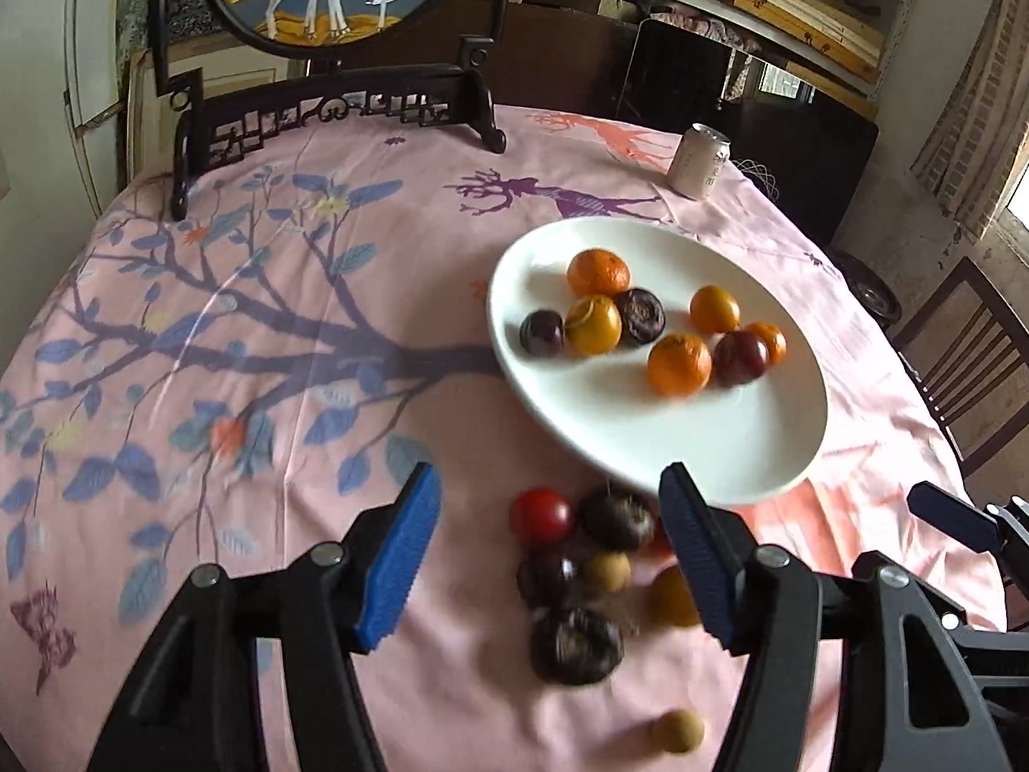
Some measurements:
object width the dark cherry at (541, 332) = 0.026 metres.
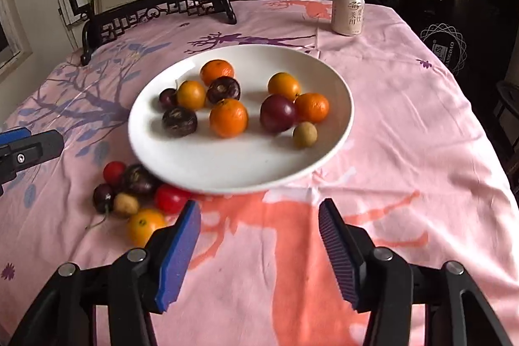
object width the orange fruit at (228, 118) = 0.040 metres.
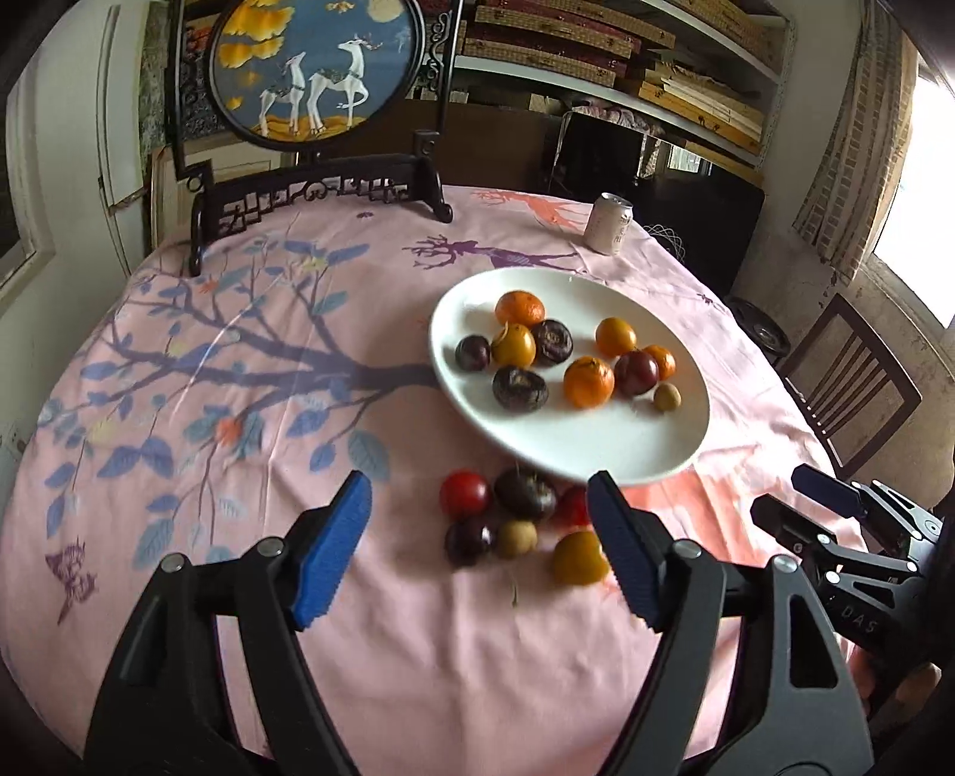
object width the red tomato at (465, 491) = 0.031 metres.
